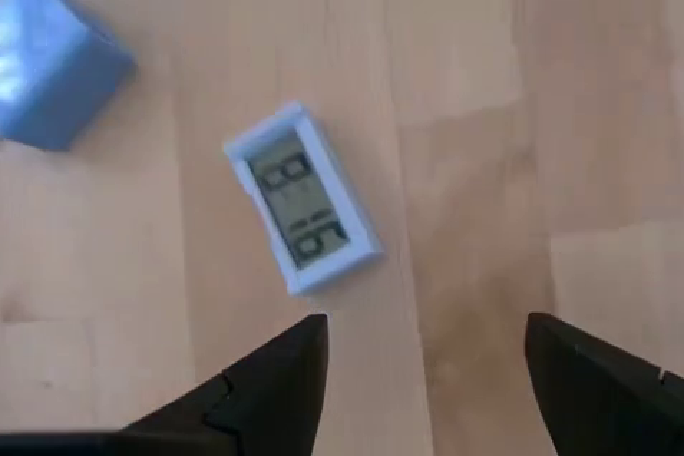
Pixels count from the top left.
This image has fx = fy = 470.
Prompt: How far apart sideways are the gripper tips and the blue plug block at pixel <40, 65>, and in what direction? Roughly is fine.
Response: Should be 14 cm to the left.

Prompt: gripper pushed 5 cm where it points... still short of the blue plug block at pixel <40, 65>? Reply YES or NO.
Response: YES.

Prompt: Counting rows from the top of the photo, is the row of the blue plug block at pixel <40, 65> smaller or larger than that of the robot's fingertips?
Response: The row number is smaller for the blue plug block at pixel <40, 65>.

